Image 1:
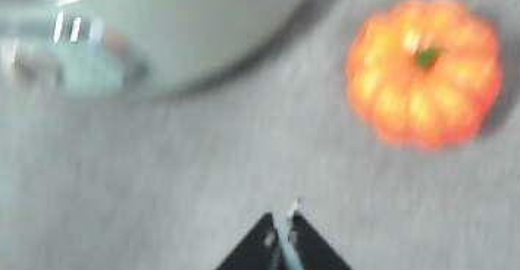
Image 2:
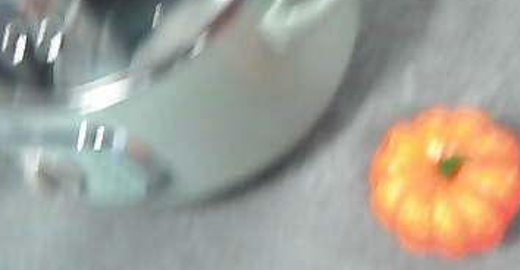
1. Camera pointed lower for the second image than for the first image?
No.
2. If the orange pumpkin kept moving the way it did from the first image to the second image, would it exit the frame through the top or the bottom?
The bottom.
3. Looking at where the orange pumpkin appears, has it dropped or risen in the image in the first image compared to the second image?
Risen.
